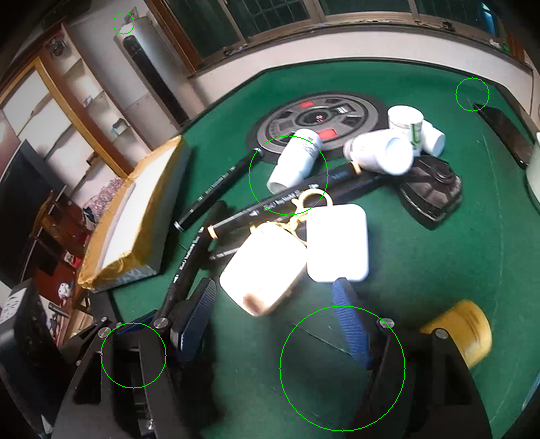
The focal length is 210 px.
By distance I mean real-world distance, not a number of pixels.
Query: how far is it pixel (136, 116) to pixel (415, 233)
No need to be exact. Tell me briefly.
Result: Just about 226 cm.
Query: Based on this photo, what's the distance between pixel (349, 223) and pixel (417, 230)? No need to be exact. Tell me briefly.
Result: Close to 7 cm.
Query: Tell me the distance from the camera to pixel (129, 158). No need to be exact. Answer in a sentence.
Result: The depth is 160 cm.
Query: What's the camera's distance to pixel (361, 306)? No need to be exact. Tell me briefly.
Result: Somewhere near 8 cm.
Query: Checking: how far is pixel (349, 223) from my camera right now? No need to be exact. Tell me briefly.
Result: Around 13 cm.
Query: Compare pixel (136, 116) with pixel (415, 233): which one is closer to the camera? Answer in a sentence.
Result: It's pixel (415, 233).
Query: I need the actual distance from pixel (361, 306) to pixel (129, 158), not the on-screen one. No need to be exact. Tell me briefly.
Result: About 220 cm apart.
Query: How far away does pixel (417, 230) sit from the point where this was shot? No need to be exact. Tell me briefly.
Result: 13 cm, roughly.
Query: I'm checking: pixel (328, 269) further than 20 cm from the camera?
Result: No.
